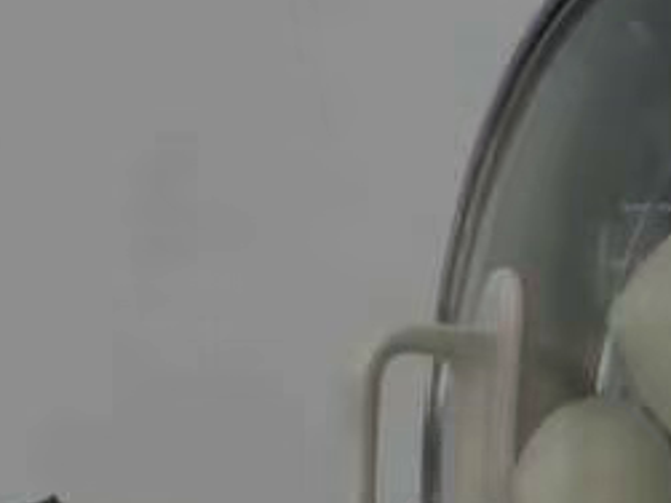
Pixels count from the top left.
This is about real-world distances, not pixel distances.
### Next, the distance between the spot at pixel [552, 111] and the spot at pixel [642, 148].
1.4 inches

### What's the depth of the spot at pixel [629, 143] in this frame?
13.1 inches

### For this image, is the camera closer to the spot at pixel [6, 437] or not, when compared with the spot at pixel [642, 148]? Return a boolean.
false

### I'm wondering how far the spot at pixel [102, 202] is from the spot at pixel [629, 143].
12.4 inches

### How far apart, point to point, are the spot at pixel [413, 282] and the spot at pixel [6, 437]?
10.7 inches

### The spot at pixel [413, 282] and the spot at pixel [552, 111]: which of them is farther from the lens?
the spot at pixel [413, 282]

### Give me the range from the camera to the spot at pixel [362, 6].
22.2 inches

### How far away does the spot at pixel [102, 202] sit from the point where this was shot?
20.8 inches

